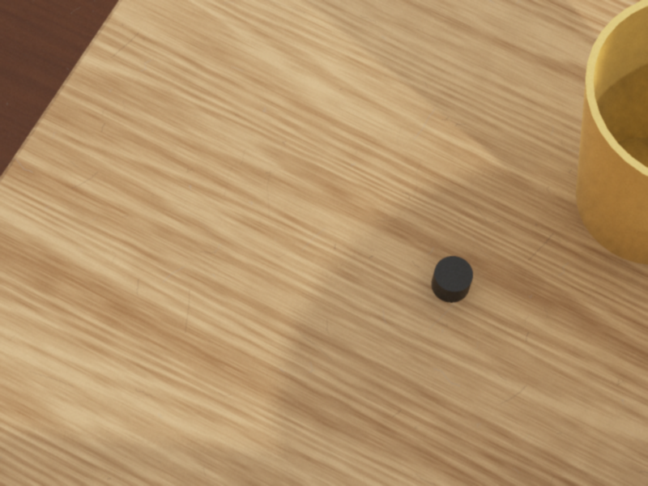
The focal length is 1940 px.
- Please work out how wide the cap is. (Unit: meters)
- 0.016 metres
